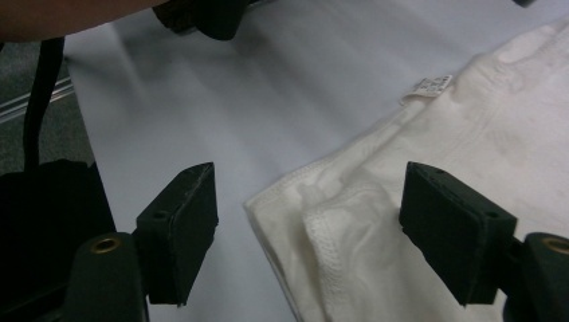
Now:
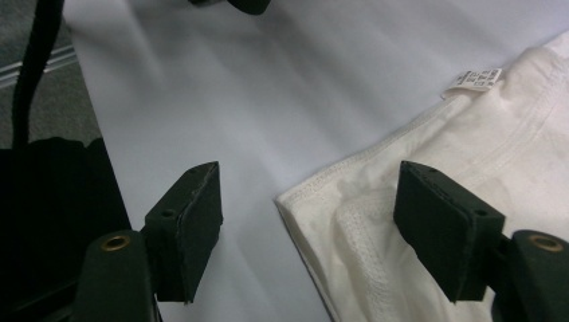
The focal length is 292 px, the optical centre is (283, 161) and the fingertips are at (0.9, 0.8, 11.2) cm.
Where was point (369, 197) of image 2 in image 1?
[327, 198]
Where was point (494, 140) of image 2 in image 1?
[443, 140]
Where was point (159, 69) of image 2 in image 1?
[144, 90]
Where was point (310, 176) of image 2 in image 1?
[274, 182]
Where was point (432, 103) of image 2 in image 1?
[392, 109]
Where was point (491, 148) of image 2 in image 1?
[440, 148]
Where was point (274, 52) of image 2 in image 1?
[250, 70]
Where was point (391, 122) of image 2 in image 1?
[355, 128]
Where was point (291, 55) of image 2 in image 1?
[266, 72]
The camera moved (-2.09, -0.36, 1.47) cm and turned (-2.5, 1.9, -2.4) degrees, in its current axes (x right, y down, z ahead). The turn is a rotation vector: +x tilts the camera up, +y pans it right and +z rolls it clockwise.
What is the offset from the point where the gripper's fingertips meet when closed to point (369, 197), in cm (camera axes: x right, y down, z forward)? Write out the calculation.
Same point in image 1: (327, 198)
Lens distortion: small
Corrected for the turn = (327, 198) rotated by (2.5, -1.9, 2.4) degrees = (316, 187)
Disparity in x = 316 − 369 = -53 px
Pixels from centre = 316 − 283 = 33 px
Depth = (focal length × move right − pixels from centre × move ahead) ÷ disparity = (292 × (-2.09) − 33 × 1.47) ÷ (-53) = (-610.28 − 48.51) ÷ (-53) = -658.79 ÷ (-53) = 12.4 cm
Right of the camera = (x − centre x) × depth ÷ focal length = (369 − 283) × 12.4 ÷ 292 = 3.7 cm
Down from the camera = (y − centre y) × depth ÷ focal length = (197 − 161) × 12.4 ÷ 292 = 1.5 cm
From the fingertips = (right, down, depth) − fingertips = (3.7, 1.5, 12.4) − (0.9, 0.8, 11.2) = (2.8, 0.7, 1.2) cm
Between the fingers? maybe
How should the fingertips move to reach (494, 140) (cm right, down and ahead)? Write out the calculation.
Same point in image 1: (443, 140)
Lens distortion: small
Corrected for the turn = (443, 140) rotated by (2.5, -1.9, 2.4) degrees = (432, 134)
Disparity in x = 432 − 494 = -62 px
Pixels from centre = 432 − 283 = 149 px
Depth = (focal length × move right − pixels from centre × move ahead) ÷ disparity = (292 × (-2.09) − 149 × 1.47) ÷ (-62) = (-610.28 − 219.03) ÷ (-62) = -829.31 ÷ (-62) = 13.4 cm
Right of the camera = (x − centre x) × depth ÷ focal length = (494 − 283) × 13.4 ÷ 292 = 9.7 cm
Down from the camera = (y − centre y) × depth ÷ focal length = (140 − 161) × 13.4 ÷ 292 = -1.0 cm
From the fingertips = (right, down, depth) − fingertips = (9.7, -1.0, 13.4) − (0.9, 0.8, 11.2) = (8.8, -1.8, 2.2) cm
Between the fingers? no
